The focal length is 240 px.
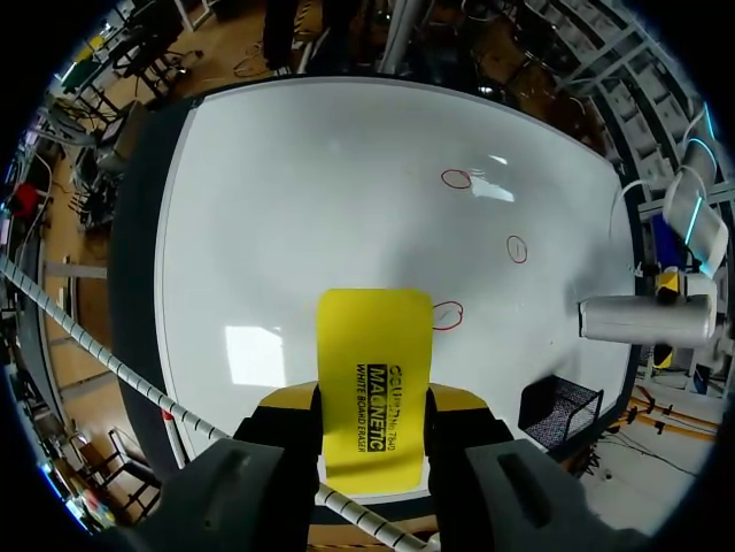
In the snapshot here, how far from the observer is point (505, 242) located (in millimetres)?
259

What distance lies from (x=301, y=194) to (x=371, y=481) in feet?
0.81

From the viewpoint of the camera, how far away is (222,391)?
0.22 meters

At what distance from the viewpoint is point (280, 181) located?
0.23 m

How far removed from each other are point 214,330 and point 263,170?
183 mm

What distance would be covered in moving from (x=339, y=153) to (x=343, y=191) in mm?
48

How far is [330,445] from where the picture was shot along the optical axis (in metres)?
0.09

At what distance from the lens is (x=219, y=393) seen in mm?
216

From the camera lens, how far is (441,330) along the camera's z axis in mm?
247

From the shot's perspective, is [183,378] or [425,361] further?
[183,378]

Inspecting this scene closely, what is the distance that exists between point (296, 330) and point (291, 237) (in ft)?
0.31

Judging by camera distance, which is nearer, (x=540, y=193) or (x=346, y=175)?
(x=346, y=175)

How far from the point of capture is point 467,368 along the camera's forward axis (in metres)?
0.25

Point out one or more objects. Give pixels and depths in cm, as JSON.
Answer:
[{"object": "yellow eraser", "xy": [374, 357], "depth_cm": 9.7}]

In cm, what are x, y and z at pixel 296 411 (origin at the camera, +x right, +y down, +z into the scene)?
(-2.8, 4.8, 7.7)

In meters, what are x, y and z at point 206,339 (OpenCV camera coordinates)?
(-0.186, 0.064, 0.216)

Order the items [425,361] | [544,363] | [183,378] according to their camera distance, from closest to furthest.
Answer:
1. [425,361]
2. [183,378]
3. [544,363]

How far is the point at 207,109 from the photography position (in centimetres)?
21.7
